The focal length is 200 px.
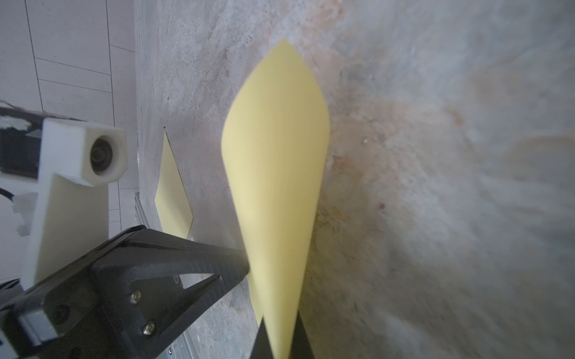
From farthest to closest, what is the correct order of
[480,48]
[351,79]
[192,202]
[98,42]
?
[98,42]
[192,202]
[351,79]
[480,48]

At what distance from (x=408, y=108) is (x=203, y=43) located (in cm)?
18.1

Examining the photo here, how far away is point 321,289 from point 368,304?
2.2 centimetres

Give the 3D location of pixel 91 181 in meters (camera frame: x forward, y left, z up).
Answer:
(0.103, 0.104, -0.001)

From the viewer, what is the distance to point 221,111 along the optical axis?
0.16 metres

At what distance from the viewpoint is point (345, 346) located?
0.09 metres

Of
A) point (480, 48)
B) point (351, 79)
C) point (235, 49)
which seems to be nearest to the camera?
point (480, 48)

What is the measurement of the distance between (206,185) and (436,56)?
0.18m

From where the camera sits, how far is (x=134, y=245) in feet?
0.42

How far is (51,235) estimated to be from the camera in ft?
0.33

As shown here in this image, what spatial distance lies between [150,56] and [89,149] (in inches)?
12.75

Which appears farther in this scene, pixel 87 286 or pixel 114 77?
pixel 114 77

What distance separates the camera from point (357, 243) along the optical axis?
0.08 metres

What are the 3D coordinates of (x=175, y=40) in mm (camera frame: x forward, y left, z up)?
(238, 130, 149)

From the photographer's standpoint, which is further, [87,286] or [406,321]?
[87,286]

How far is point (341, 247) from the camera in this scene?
0.09m

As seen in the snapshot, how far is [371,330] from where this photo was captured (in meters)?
0.08

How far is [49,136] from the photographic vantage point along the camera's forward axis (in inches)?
3.76

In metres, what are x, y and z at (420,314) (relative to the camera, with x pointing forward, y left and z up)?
(0.065, -0.042, -0.040)

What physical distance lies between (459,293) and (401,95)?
2.23 inches

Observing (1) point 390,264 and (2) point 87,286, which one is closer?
(1) point 390,264

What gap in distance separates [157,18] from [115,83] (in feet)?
1.10

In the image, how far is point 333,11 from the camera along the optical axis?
0.09 m
